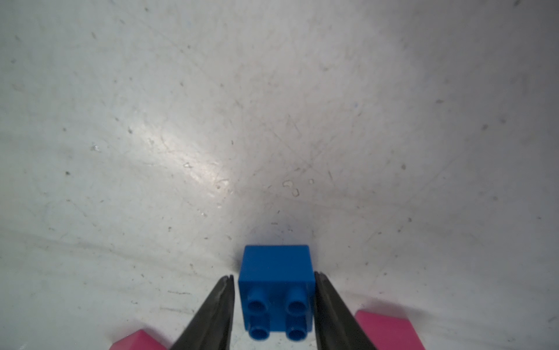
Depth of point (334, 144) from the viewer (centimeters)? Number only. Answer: 7.6
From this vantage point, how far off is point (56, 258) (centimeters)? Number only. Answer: 10.3
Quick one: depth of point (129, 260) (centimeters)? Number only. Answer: 10.2
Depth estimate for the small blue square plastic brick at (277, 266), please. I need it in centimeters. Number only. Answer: 8.4
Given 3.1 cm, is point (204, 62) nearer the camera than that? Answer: no
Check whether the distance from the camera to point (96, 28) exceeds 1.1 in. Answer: yes
